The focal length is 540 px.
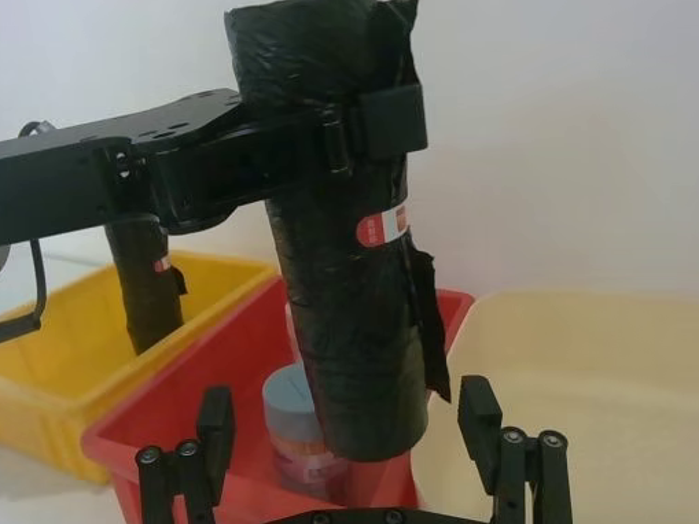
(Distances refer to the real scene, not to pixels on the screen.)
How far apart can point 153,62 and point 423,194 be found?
30.4 cm

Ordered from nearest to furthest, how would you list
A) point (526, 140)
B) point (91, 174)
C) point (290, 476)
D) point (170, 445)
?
point (91, 174) → point (290, 476) → point (170, 445) → point (526, 140)

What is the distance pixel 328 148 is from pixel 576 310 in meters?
0.323

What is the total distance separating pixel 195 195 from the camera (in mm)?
137

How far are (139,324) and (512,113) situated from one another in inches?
14.04

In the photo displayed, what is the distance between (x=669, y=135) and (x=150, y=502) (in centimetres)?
40.9

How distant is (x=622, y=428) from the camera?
376 millimetres

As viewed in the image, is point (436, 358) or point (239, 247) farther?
point (239, 247)

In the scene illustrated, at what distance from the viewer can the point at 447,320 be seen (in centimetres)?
42.5

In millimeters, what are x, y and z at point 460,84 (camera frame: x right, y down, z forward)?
(87, -140, 435)

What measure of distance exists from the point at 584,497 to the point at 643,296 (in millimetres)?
148

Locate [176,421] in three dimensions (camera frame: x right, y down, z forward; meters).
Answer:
(-0.116, 0.107, 0.352)

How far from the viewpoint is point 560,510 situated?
0.428 feet

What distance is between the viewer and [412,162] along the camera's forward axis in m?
0.479

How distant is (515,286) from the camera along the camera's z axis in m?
0.486

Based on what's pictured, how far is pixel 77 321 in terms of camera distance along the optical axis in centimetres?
49.6

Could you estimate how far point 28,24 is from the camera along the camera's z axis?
23.18 inches

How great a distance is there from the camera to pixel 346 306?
178mm

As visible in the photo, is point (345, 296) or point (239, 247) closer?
point (345, 296)

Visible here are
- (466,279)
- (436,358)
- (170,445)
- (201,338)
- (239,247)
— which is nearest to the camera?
(436,358)

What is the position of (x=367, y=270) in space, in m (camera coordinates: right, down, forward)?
(0.006, 0.003, 0.173)

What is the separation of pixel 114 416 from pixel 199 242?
13.12 inches

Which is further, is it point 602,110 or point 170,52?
point 170,52
